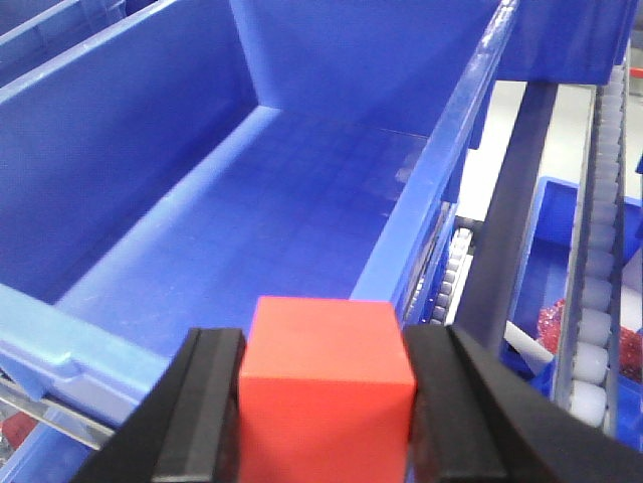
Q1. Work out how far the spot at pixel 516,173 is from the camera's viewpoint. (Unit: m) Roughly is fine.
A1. 0.53 m

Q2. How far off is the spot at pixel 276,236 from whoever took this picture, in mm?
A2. 497 mm

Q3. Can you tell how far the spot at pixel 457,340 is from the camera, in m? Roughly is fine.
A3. 0.10 m

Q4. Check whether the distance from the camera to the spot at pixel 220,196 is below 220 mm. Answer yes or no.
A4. no

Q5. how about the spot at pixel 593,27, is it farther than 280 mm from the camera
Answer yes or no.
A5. yes

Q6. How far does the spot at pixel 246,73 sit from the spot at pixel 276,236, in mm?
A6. 278 mm

